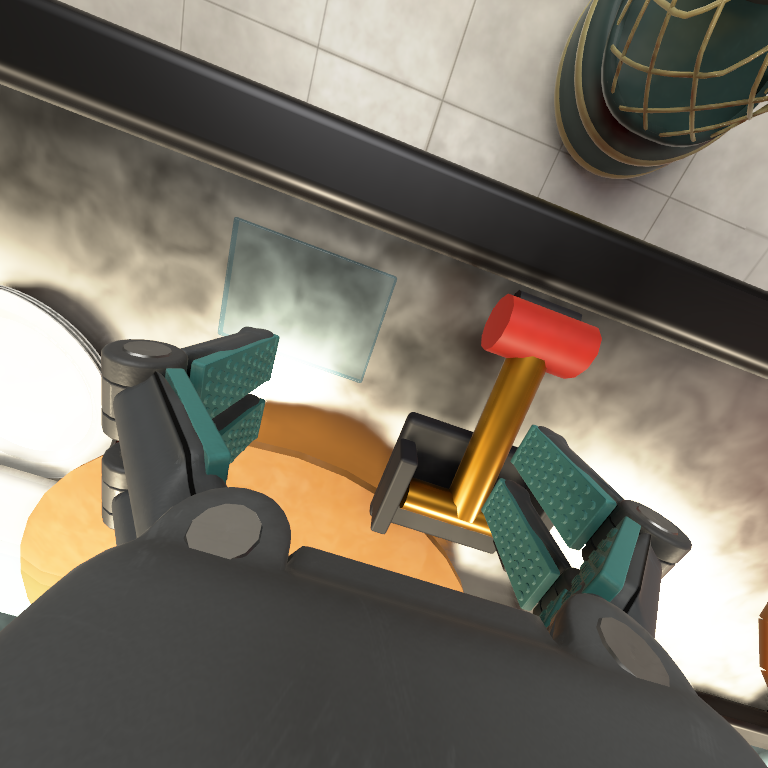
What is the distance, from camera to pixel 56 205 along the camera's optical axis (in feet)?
0.993

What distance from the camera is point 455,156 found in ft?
3.388

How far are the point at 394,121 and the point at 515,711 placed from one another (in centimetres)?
137.5

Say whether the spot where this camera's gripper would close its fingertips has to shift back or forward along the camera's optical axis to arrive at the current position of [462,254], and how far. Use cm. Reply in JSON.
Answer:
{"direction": "forward", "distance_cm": 14.2}

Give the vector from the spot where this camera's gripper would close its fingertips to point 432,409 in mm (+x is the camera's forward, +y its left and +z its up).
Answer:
(234, -59, -12)

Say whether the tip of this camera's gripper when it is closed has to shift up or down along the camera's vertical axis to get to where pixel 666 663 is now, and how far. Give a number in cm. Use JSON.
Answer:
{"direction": "down", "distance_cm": 1.7}

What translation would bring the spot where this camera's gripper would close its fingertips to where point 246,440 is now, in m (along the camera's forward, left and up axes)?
(-0.010, 0.060, -0.003)

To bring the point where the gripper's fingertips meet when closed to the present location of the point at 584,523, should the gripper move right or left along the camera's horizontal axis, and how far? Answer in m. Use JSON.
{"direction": "right", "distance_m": 0.057}

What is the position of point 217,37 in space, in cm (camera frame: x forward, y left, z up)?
(95.4, 56.1, 116.7)

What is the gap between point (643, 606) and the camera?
0.174ft

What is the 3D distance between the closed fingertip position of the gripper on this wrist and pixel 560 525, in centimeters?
7.0

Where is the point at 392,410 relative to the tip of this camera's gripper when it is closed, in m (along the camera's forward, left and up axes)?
(0.237, -0.008, -0.013)

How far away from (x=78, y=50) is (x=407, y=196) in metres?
0.286

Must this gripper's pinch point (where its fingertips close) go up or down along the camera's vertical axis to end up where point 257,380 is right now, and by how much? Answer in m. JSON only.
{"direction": "up", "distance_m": 0.022}

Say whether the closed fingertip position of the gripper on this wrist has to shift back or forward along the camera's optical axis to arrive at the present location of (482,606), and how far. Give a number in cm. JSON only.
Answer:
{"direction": "back", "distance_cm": 8.6}

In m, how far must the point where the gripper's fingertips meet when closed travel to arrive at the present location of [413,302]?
0.224

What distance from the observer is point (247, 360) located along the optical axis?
95 millimetres

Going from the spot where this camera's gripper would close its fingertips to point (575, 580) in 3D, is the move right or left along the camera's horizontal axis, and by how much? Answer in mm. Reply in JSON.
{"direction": "right", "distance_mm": 43}

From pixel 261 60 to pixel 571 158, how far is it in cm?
113.3

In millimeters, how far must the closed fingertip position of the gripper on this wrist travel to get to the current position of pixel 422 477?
157
